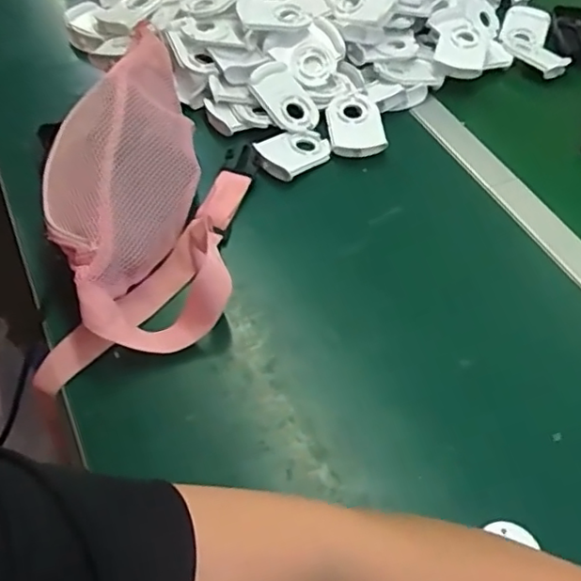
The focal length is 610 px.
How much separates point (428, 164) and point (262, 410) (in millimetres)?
343

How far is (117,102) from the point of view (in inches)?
20.33

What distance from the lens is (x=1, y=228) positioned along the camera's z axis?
60.47 inches

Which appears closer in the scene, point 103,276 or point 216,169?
point 103,276

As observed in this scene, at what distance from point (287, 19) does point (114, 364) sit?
438 mm

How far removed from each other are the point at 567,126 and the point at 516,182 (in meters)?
0.167

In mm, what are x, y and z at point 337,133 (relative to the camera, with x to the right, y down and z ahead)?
(51, -168, 653)

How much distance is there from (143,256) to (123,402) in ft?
0.398

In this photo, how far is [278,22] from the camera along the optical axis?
679 millimetres

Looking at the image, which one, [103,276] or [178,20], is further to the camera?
[178,20]

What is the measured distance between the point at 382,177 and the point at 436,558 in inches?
16.83

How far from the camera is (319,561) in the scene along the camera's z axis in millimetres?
264

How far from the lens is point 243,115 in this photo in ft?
2.158

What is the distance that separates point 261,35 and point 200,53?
0.070m

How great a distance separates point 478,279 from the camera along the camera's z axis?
1.853ft

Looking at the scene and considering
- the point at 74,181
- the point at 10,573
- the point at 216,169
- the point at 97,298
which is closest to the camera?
the point at 10,573

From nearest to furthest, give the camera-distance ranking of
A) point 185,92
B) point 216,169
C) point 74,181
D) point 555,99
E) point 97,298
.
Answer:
point 97,298, point 74,181, point 216,169, point 185,92, point 555,99

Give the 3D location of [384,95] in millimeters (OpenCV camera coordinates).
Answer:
(105, -220, 688)

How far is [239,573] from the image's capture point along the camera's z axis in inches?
10.05

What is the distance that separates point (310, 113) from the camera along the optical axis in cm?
66.8

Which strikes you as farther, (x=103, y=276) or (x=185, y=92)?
(x=185, y=92)

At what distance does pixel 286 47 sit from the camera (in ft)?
2.271

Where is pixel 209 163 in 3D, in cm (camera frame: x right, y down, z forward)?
(-8.1, -12.7, 61.1)
